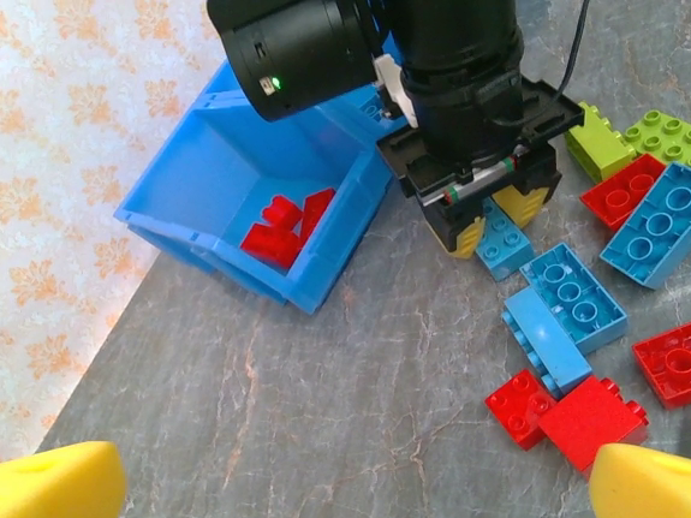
Prompt: Is a leftward sweep from the image centre the one that risks meeting the red lego located at (690, 363)?
Response: No

Prompt: Judging by the camera image, is 'the gripper is not to the right of the red lego located at (690, 363)' false or true?
Response: True

